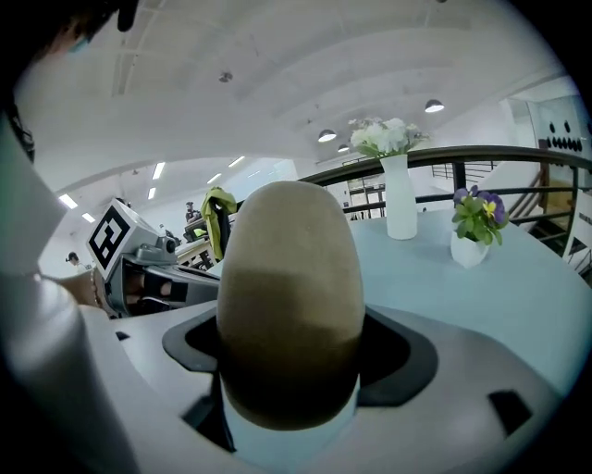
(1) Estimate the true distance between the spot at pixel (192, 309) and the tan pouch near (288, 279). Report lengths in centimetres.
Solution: 6.7 cm.
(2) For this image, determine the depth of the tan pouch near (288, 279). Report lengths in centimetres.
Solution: 7.4 cm.
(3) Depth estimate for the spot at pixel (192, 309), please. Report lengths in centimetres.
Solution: 7.1 cm.
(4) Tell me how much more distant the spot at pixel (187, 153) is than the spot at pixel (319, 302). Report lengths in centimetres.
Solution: 185.2 cm.
